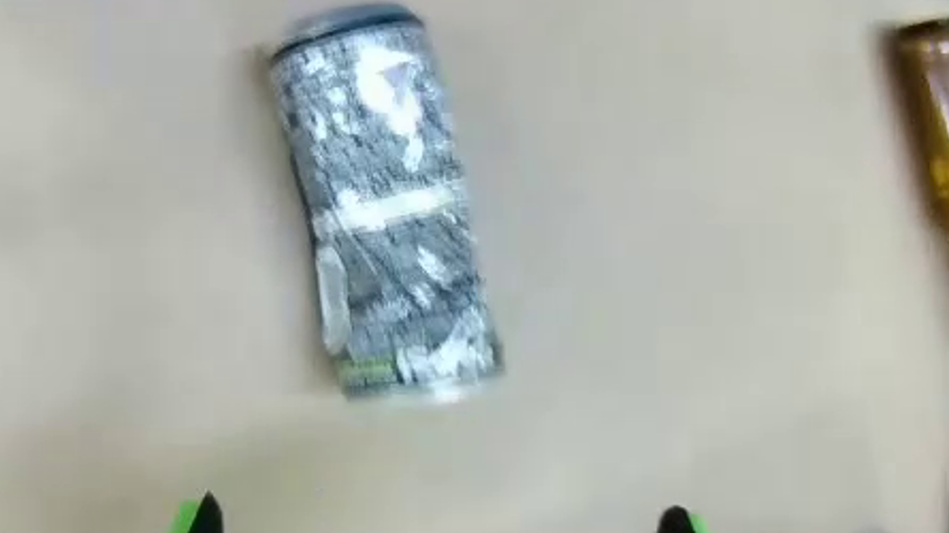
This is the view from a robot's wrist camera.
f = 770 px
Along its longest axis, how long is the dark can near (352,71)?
roughly 11.1 centimetres
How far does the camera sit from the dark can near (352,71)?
roughly 20.7 centimetres
